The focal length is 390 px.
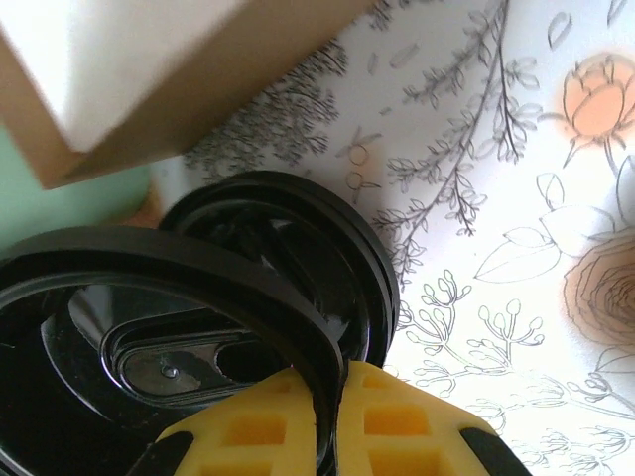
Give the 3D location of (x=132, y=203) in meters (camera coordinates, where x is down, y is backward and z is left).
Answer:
(-0.016, -0.186, 0.091)

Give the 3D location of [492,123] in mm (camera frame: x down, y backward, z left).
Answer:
(-32, -109, -49)

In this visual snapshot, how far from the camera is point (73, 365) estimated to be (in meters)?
0.106

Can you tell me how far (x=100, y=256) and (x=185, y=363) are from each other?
47 millimetres

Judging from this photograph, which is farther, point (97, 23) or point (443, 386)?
point (443, 386)

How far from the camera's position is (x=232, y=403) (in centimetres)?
7.2

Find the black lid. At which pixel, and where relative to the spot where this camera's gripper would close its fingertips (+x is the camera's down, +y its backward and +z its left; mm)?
(198, 260), offset (-31, 22, 24)

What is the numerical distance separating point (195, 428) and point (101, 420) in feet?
0.227

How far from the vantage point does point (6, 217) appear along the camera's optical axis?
0.436ft

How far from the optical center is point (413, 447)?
5.8cm

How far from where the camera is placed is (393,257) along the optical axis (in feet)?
0.458

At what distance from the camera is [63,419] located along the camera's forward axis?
0.348 ft

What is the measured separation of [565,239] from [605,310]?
0.025 metres

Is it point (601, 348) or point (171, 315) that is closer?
point (171, 315)

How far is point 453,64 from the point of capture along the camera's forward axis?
0.108 m

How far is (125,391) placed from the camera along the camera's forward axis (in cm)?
11.1

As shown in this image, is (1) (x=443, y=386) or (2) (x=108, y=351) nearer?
(2) (x=108, y=351)

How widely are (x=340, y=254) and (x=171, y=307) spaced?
4.7 centimetres
